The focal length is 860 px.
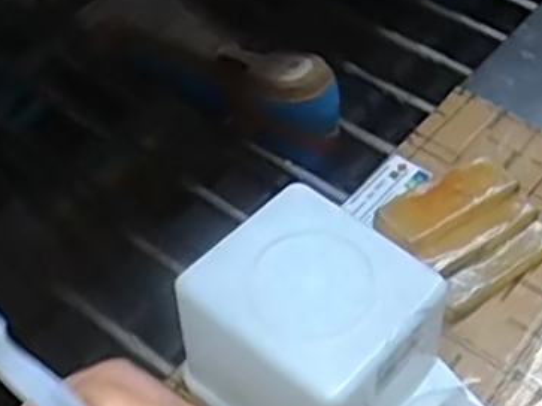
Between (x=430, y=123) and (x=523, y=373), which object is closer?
(x=523, y=373)

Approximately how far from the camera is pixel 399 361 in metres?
0.417

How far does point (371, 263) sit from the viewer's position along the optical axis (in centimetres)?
44.0

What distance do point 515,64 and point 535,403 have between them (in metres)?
0.323

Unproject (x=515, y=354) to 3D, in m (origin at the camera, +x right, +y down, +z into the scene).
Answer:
(0.151, 0.094, 0.517)

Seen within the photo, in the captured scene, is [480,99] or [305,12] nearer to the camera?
[480,99]

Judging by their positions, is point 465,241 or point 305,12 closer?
point 465,241

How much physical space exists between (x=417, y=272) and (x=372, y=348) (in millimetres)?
52

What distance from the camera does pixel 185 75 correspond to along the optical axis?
0.720m

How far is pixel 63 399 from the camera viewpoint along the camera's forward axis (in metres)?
0.277

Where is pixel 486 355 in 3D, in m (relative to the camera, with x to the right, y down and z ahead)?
(0.132, 0.094, 0.515)

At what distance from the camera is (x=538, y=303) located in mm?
541

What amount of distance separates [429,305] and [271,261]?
8.3cm

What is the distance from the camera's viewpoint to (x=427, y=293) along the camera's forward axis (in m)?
0.425

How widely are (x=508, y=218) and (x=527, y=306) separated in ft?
0.201

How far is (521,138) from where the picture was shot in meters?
0.638

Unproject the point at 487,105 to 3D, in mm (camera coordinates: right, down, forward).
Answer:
(170, -77, 658)

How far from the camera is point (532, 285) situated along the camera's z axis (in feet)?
1.807

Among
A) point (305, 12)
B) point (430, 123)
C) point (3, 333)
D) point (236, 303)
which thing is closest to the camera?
point (3, 333)

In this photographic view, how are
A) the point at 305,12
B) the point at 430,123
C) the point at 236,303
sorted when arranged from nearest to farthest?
1. the point at 236,303
2. the point at 430,123
3. the point at 305,12

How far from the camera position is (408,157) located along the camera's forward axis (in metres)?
0.633

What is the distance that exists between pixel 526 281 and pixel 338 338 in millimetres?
199

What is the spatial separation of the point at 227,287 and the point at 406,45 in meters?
0.445
